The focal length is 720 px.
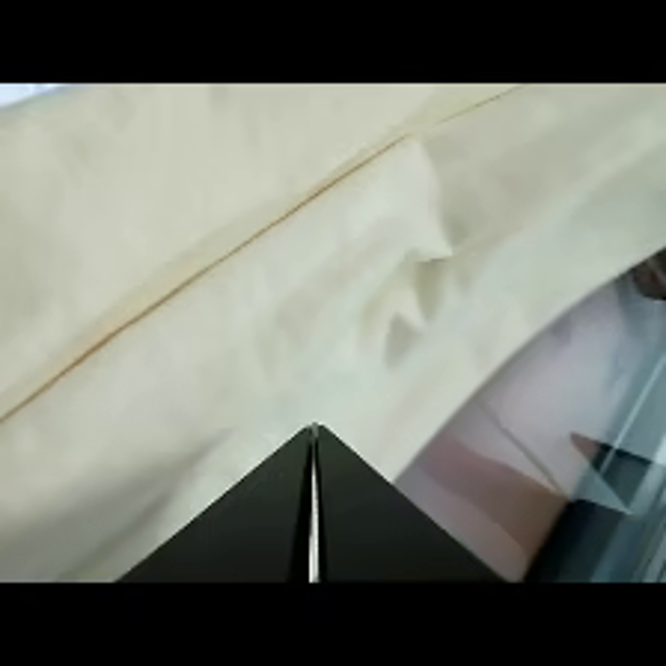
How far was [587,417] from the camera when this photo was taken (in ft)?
1.681

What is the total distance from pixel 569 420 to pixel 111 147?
1.248 ft

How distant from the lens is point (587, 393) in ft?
1.662

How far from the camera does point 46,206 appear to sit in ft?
0.671

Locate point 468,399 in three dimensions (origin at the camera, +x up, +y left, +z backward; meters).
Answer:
(-0.030, -0.086, -0.389)

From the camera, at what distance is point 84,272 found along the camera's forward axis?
21.5cm

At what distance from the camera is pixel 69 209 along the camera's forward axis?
0.209 m

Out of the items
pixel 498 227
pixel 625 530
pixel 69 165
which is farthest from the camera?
pixel 625 530

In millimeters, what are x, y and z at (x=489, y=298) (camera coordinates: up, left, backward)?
(24, -95, -379)

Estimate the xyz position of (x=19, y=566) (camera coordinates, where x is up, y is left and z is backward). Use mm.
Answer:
(-67, 87, -214)

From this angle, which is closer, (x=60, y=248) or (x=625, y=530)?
(x=60, y=248)

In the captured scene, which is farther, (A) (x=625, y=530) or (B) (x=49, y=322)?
(A) (x=625, y=530)

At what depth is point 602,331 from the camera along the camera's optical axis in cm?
50.9

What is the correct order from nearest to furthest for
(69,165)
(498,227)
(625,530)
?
(69,165) → (498,227) → (625,530)

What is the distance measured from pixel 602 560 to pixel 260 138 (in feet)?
1.346

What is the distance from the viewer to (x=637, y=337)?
1.837ft

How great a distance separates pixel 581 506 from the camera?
1.703 feet

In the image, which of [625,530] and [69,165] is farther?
[625,530]

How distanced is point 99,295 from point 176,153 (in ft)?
0.175

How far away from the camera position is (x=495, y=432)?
0.419 metres

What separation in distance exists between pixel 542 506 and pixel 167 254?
0.347m

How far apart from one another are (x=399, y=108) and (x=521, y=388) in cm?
20.2

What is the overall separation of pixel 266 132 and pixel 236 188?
0.080 feet
